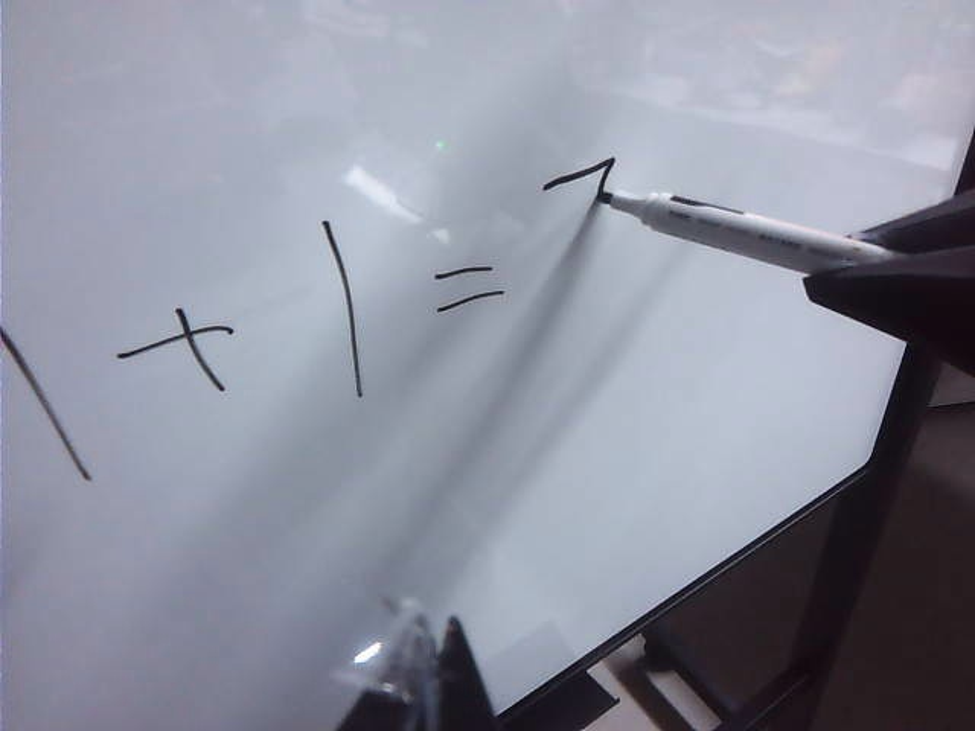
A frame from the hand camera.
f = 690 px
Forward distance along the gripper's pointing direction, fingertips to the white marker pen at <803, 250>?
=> 0.167 meters
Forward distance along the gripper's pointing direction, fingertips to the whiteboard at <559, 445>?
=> 0.222 meters
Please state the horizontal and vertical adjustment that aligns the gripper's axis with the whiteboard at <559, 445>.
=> right 0.037 meters, down 0.125 meters
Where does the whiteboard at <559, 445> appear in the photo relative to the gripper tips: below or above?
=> above
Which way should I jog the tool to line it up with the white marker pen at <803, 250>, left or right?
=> right
